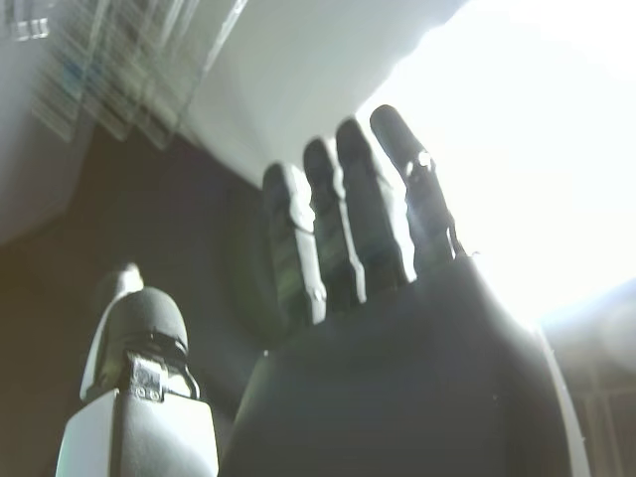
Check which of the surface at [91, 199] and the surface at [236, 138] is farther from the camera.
surface at [91, 199]
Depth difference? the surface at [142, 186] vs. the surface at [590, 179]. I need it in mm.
252
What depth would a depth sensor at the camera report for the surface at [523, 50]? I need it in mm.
369
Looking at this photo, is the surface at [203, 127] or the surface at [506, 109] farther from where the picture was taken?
surface at [203, 127]
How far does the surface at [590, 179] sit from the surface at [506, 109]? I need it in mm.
157
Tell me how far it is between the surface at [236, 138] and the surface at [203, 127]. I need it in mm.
55
